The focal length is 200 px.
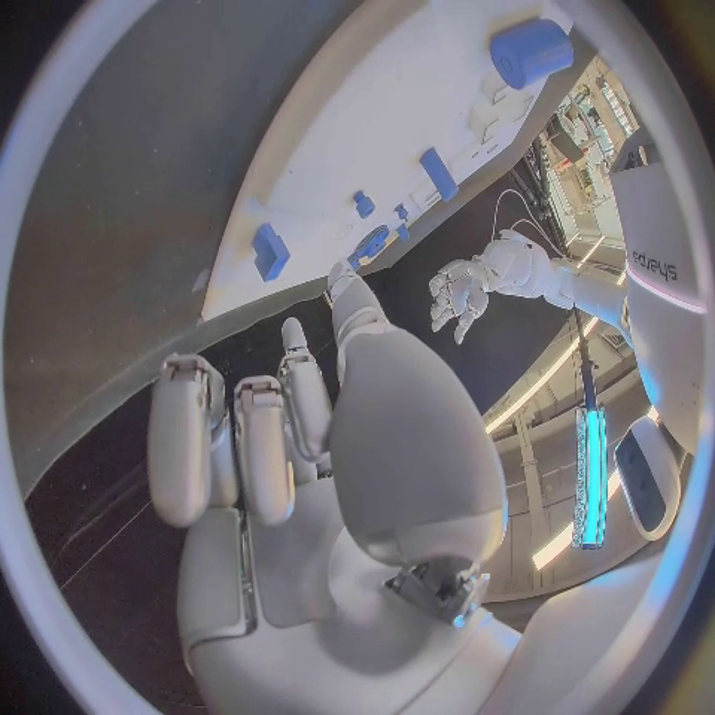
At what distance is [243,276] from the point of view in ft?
0.481

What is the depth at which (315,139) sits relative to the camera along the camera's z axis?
0.065 m

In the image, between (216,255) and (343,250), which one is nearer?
(216,255)

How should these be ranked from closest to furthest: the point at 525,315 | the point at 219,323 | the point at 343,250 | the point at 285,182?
1. the point at 285,182
2. the point at 219,323
3. the point at 343,250
4. the point at 525,315

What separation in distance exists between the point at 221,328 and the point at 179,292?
0.103 metres

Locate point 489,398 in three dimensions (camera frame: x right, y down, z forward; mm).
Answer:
(1004, 242, 1240)

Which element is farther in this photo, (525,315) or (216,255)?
(525,315)

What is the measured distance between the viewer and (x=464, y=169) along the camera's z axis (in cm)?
22.4

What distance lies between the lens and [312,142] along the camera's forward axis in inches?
2.60

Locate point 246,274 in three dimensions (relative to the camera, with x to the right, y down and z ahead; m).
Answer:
(-0.087, -0.055, 0.149)

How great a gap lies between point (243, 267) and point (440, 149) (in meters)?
0.185

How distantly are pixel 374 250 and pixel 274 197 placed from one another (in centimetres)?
23.0

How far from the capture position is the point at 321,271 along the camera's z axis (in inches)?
11.11

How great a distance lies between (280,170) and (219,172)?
0.093 feet

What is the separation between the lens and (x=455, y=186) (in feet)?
0.409

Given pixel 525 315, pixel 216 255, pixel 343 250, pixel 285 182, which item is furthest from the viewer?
pixel 525 315

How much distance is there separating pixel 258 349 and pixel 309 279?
0.611 m

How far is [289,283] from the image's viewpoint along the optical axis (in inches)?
9.47

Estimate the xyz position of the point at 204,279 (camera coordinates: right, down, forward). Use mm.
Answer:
(-103, -44, 116)

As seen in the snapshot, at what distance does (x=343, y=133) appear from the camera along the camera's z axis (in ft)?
0.229

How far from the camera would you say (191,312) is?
5.15 inches

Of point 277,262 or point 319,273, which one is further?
point 319,273

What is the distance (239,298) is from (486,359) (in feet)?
4.747
